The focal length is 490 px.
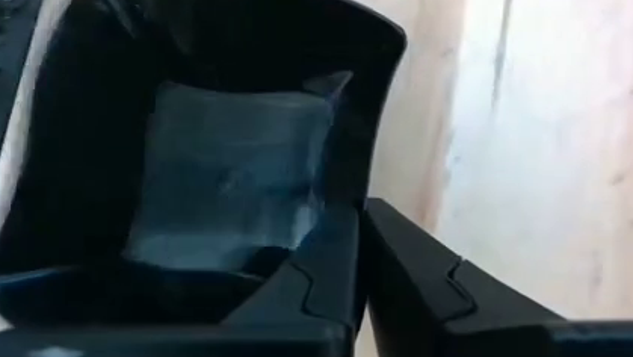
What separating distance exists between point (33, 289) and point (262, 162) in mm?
67

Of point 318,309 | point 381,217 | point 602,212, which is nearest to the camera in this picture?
point 318,309

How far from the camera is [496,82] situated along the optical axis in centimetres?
12.6

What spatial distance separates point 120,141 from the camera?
0.139 m

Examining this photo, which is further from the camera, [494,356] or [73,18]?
[73,18]

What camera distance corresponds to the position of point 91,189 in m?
0.136

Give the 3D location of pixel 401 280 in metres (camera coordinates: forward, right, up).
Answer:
(0.076, 0.013, -0.015)

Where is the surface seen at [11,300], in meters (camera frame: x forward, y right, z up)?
(0.126, -0.077, -0.030)

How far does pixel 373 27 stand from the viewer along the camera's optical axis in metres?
0.126

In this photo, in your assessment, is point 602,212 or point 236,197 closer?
point 602,212

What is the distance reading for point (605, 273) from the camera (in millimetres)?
116

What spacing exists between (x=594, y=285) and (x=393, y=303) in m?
0.064

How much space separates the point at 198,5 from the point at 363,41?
0.043 metres

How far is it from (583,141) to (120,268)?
0.127 m

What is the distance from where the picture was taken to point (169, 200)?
5.55 inches

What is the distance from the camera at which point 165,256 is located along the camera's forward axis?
0.139 m

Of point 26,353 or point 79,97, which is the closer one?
point 26,353

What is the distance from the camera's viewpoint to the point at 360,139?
130 mm

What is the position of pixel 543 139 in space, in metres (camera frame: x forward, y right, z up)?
(0.122, 0.057, 0.010)

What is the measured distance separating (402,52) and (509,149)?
0.124ft

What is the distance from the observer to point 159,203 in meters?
0.141

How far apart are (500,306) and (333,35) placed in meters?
0.084

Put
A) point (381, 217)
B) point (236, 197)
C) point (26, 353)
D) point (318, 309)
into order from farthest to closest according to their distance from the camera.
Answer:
point (236, 197) > point (381, 217) > point (318, 309) > point (26, 353)
